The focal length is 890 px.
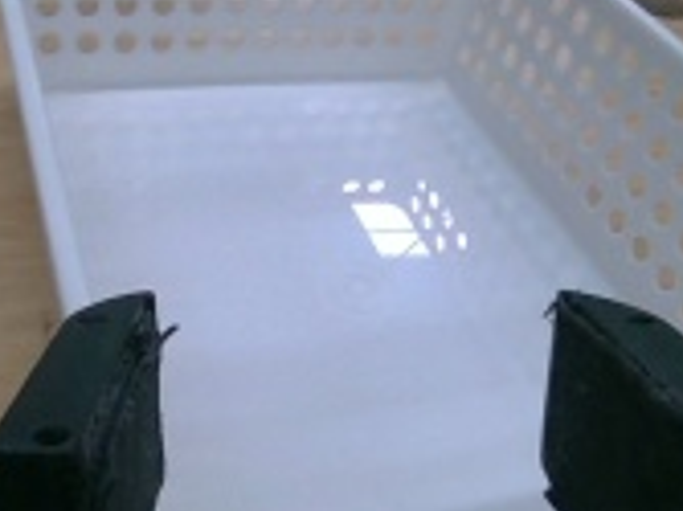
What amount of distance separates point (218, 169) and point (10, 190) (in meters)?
0.08

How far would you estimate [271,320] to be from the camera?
27.9 centimetres

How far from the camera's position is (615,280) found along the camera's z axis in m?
0.32

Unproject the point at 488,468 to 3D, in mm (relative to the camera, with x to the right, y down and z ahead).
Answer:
(41, 61, 253)

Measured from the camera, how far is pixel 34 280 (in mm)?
274

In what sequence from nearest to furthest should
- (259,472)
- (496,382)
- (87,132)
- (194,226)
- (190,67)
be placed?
1. (259,472)
2. (496,382)
3. (194,226)
4. (87,132)
5. (190,67)

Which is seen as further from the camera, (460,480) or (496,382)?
(496,382)

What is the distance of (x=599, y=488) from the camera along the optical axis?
0.302 feet

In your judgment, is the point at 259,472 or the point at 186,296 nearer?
the point at 259,472

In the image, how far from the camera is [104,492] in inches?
2.90

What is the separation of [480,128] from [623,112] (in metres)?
0.08

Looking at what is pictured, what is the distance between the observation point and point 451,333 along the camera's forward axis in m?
0.29

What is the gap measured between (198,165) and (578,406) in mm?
255

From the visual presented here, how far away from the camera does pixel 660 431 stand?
81mm

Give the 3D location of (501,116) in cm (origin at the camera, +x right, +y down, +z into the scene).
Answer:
(6.5, -5.7, 37.9)

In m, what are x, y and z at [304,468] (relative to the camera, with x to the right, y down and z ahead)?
(-0.010, 0.058, 0.239)

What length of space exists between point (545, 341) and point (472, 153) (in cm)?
10.6

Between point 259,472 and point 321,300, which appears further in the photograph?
point 321,300

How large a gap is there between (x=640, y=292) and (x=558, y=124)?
0.241 ft

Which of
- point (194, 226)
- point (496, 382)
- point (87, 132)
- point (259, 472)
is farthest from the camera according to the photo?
point (87, 132)

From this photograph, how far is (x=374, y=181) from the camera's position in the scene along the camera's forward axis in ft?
1.14

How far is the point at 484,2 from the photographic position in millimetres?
386

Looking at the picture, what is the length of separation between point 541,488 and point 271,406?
0.08m
